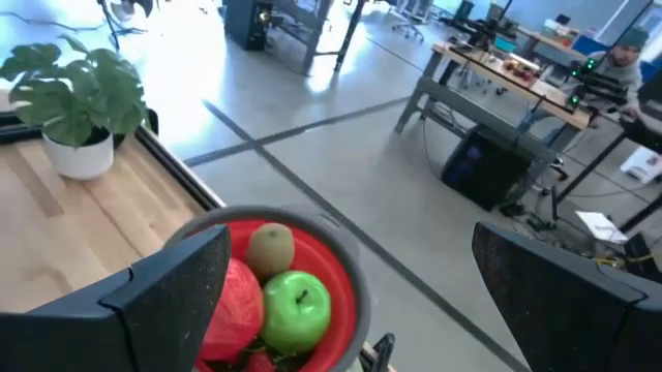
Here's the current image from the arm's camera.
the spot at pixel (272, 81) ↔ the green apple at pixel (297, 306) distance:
119.3in
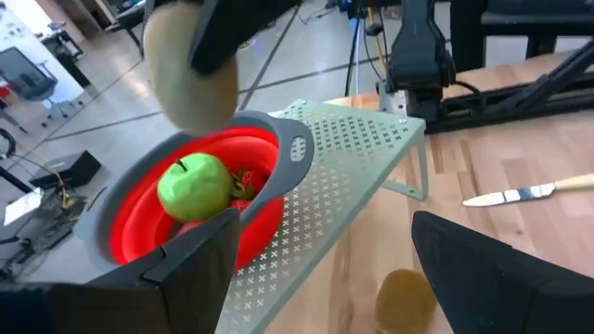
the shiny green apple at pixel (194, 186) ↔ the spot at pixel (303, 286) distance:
8.1in
